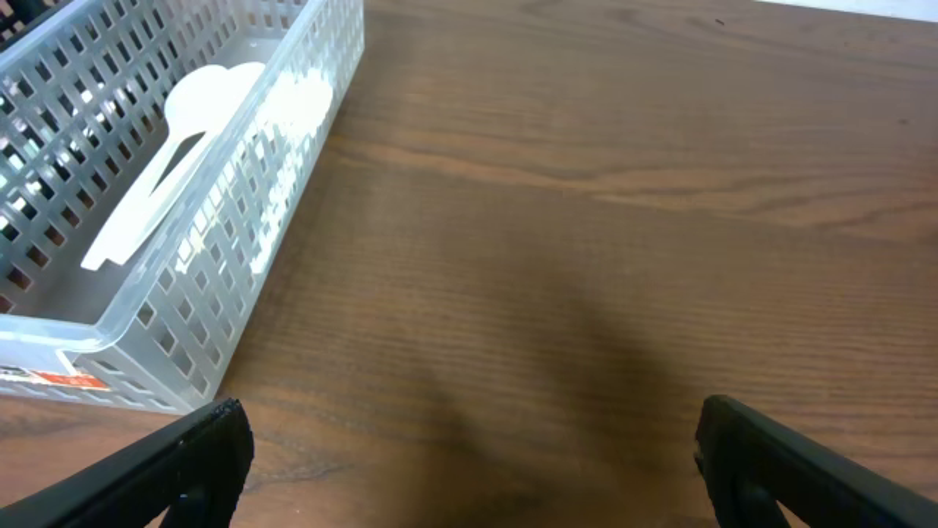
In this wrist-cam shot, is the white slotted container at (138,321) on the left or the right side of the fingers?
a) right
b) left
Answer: b
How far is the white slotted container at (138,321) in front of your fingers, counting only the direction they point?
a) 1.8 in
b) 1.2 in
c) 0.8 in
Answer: a
